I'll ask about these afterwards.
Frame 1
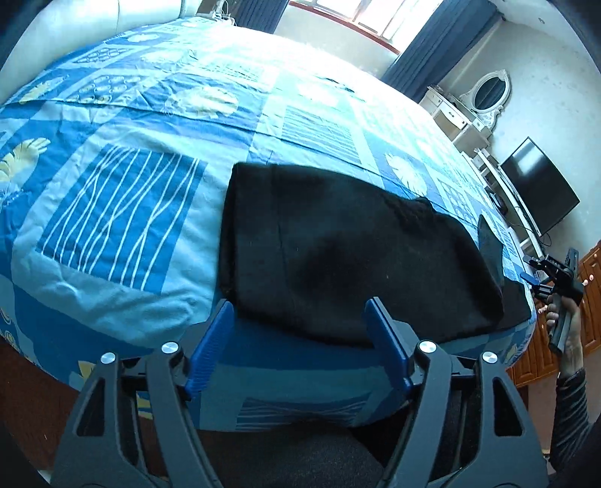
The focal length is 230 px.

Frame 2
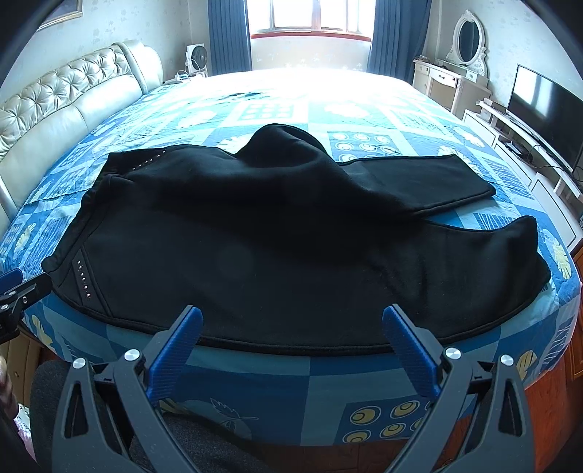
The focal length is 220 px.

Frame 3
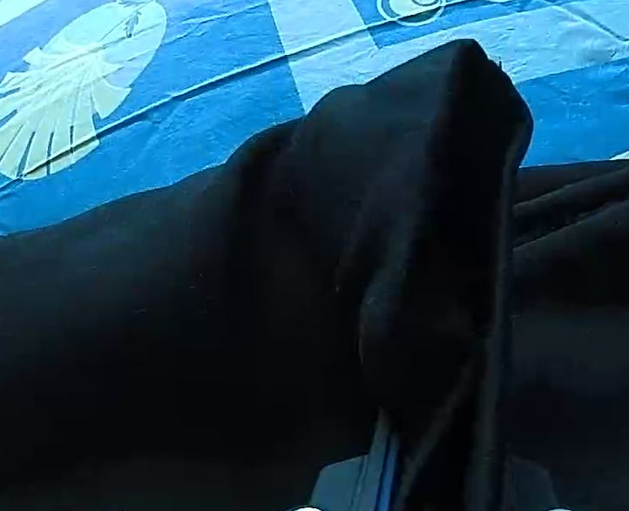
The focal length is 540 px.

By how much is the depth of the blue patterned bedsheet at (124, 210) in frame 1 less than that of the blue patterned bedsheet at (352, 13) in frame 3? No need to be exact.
0.07 m.

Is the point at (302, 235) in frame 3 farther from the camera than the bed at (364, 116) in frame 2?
No.

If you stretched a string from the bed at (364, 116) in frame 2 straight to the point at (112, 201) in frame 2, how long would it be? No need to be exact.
0.61 m.

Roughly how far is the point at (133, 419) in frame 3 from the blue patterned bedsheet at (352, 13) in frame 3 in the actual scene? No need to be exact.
0.20 m.

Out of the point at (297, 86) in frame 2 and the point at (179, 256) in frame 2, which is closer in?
The point at (179, 256) in frame 2.

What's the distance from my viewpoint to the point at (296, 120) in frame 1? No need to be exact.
0.37 m.

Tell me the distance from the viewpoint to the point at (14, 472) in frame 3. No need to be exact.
0.13 m.

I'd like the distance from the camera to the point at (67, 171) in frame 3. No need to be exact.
0.22 m.

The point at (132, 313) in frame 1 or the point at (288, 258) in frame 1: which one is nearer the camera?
The point at (132, 313) in frame 1.

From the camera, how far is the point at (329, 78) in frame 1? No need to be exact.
0.67 m.

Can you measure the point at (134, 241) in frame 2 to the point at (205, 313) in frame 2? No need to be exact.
0.16 m.

